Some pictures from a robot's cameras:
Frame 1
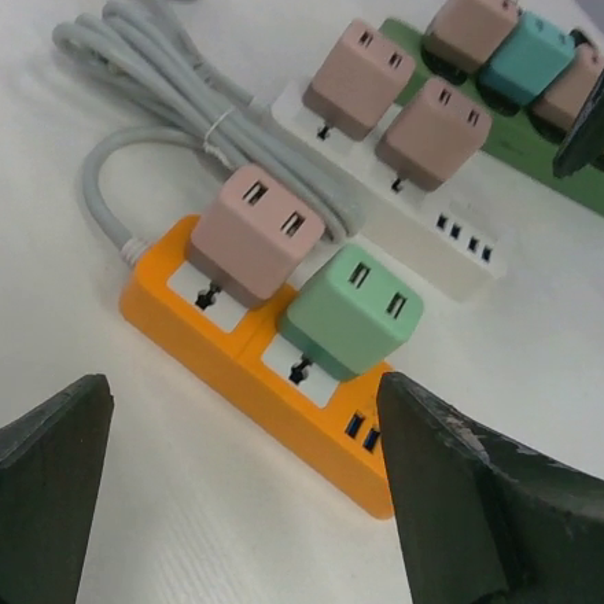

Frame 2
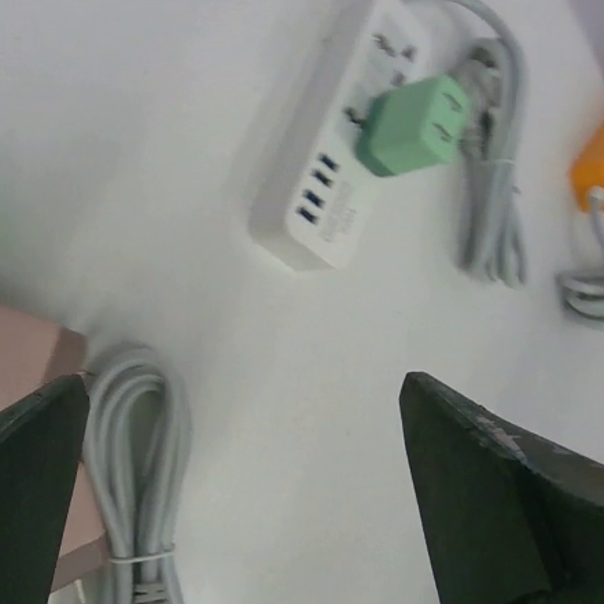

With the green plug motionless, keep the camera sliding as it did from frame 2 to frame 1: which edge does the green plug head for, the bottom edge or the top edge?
the bottom edge

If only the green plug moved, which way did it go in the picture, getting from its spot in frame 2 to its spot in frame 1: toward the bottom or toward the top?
toward the bottom

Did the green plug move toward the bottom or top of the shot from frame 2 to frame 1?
bottom

